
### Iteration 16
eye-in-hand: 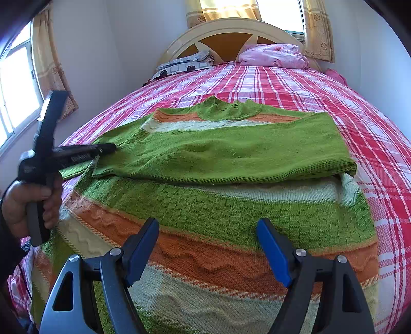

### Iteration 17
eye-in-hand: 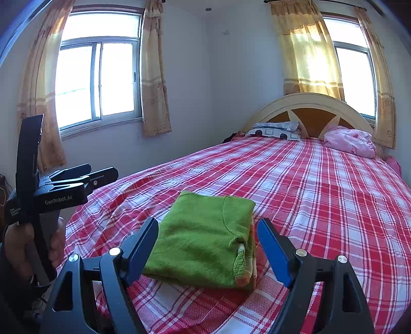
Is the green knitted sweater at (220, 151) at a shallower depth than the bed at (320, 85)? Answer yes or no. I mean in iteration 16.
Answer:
Yes.
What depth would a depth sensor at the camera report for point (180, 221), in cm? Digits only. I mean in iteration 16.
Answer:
12.4
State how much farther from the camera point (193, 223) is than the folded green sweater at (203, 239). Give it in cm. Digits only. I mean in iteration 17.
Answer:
4.3
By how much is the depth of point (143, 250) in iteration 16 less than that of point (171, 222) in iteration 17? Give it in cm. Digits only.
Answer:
25.6
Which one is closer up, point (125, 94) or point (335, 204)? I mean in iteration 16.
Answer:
point (335, 204)
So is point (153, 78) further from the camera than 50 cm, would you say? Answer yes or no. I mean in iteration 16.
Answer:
Yes.
